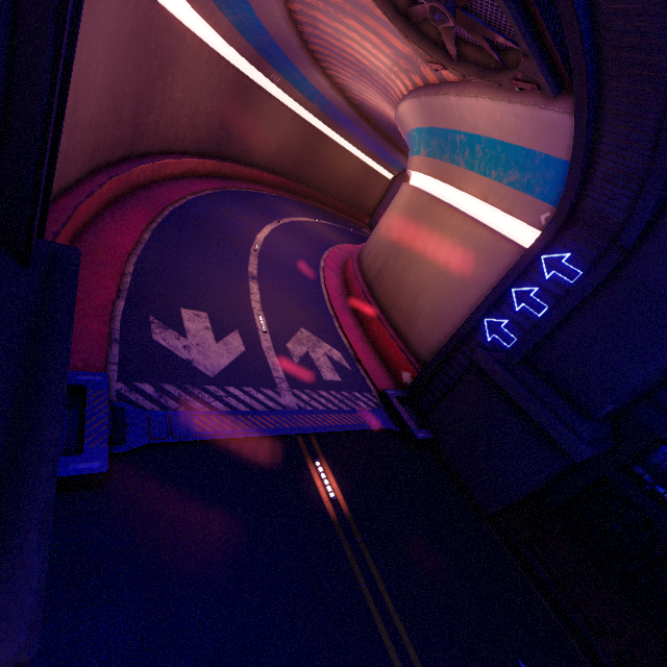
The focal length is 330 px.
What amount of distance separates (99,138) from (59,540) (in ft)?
44.3

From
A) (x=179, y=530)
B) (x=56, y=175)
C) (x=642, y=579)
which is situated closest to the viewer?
(x=179, y=530)

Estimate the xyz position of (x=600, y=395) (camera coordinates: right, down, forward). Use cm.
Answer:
(797, 185, 995)

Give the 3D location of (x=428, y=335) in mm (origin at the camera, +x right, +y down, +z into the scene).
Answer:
(4423, 73, 15469)

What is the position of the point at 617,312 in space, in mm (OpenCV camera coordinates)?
(8462, -637, 9938)

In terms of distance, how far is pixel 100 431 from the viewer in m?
6.52

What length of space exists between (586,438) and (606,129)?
842cm

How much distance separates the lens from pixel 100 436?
646cm

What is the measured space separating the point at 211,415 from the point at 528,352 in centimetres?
1036

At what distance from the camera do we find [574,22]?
6.70 metres

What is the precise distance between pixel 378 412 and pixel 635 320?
8445mm

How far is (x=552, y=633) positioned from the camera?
910cm

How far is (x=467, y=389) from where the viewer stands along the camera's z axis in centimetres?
1258

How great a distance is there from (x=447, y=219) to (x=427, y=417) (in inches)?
377

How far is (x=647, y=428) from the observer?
38.6 ft

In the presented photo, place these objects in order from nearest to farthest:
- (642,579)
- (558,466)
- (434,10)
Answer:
1. (434,10)
2. (558,466)
3. (642,579)

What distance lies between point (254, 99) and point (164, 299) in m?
24.6

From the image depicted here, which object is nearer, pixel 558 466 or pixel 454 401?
pixel 558 466

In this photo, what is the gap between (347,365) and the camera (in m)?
14.8

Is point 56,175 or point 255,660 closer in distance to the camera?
point 255,660

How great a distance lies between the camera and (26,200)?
122 inches

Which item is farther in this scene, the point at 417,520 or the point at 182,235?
the point at 182,235

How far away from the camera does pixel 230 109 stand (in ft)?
84.5
